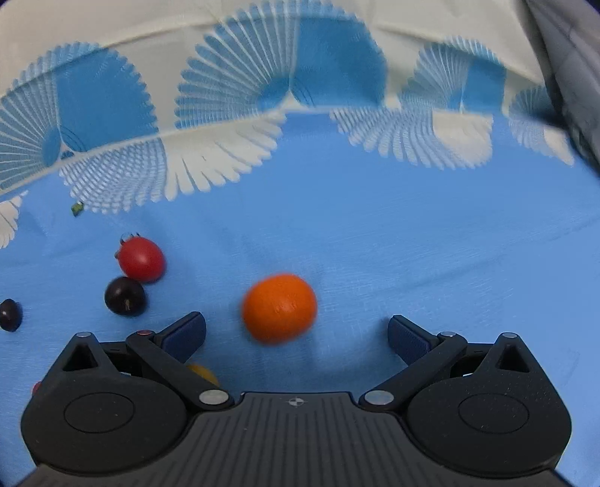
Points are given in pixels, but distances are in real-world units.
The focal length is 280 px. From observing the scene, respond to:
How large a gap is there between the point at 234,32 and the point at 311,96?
125mm

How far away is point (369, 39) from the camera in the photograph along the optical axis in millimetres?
270

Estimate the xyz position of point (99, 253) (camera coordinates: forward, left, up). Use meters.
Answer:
(0.180, 0.154, -0.003)

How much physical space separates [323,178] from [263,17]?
0.695 feet

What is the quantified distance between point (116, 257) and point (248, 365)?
0.110 meters

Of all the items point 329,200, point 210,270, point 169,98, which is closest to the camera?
point 210,270

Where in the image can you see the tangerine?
(279, 307)

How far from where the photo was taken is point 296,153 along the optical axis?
252 mm

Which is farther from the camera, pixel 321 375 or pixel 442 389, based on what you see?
pixel 321 375

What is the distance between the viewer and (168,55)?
0.769ft

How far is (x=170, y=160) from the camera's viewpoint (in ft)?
0.808

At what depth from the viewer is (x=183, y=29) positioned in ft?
0.722

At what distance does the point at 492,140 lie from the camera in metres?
0.301

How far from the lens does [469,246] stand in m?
0.185

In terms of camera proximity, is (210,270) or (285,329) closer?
(285,329)

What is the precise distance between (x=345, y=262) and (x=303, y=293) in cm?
5.5

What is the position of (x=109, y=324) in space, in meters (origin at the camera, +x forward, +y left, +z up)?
(0.145, 0.120, -0.047)

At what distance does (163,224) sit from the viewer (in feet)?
0.646
